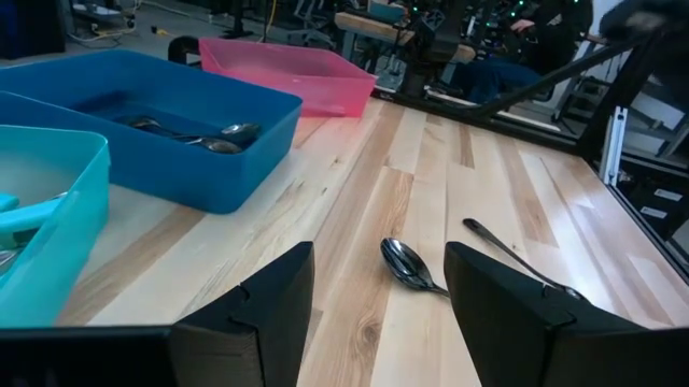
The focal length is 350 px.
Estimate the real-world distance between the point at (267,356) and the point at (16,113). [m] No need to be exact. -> 0.35 m
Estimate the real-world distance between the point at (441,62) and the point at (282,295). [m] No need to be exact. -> 0.70 m
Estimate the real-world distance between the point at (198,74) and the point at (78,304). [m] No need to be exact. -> 0.30 m
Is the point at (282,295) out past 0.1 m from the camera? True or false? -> false
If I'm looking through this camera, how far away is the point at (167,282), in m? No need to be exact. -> 0.24 m
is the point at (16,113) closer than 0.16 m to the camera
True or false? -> false
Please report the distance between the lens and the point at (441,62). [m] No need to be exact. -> 0.68 m
